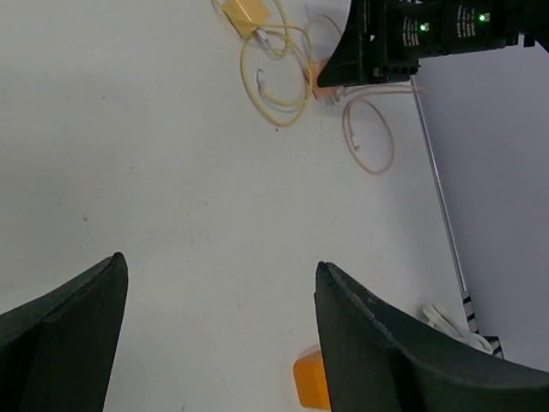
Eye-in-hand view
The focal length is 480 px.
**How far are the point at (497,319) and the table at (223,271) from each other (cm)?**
59.8

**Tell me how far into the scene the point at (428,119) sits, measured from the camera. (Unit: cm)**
88.7

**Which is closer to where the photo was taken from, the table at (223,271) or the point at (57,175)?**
point at (57,175)

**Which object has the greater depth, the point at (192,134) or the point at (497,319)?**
point at (497,319)

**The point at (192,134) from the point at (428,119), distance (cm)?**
56.4

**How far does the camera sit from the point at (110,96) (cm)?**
40.6

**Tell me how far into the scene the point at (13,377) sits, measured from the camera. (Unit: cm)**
7.3

